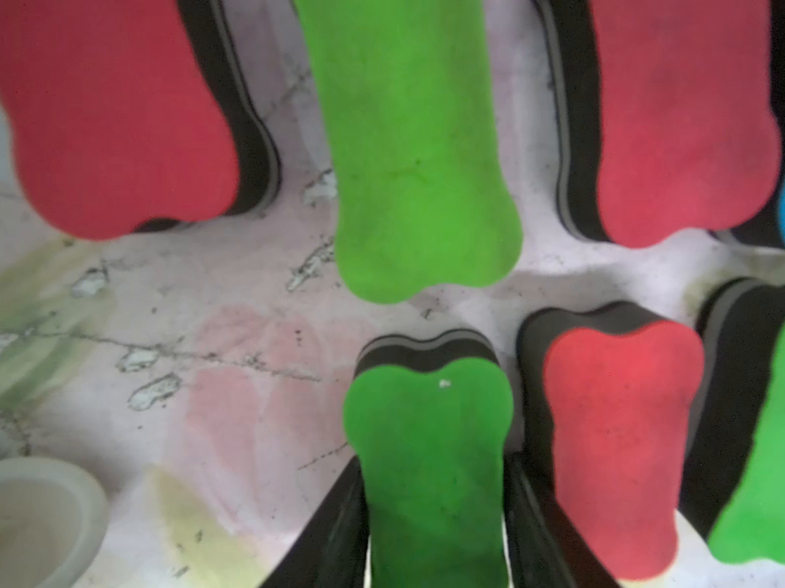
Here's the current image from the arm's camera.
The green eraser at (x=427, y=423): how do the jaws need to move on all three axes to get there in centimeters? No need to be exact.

0 cm to the left, 3 cm up, 1 cm back

